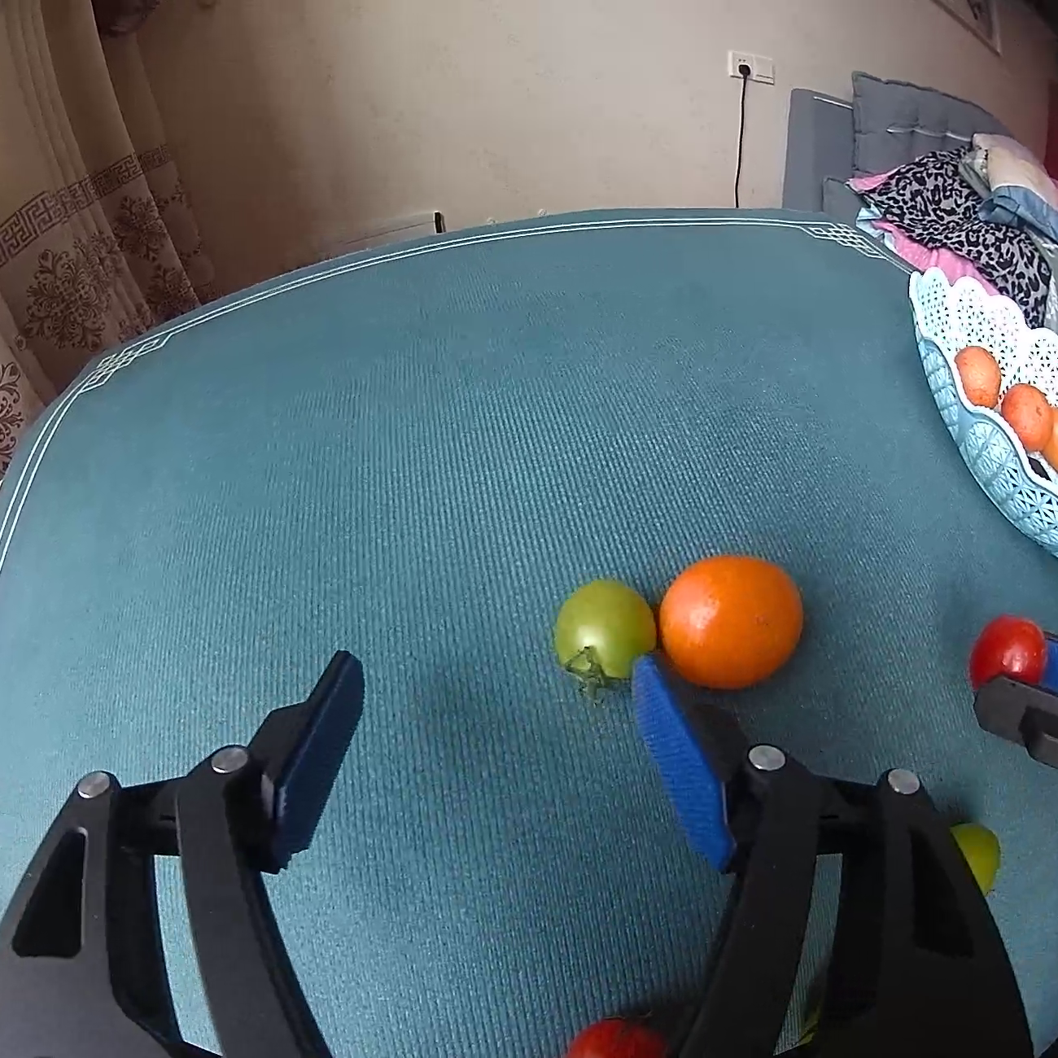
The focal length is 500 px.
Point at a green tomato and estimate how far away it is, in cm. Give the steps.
Position in the image: (605, 626)
Edge pixels: (569, 670), (637, 593)
Span in the image = √((637 - 569)² + (670 - 593)²) = 103 px
Real span ≈ 2.7 cm
Depth = focal length · real span / span in the image = 500 · 2.7 / 103 = 13.1 cm
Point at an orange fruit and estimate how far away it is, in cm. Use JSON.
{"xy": [732, 615], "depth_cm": 11.5}
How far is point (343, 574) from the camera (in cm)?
16.6
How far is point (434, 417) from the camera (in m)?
0.208
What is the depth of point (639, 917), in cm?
9.8
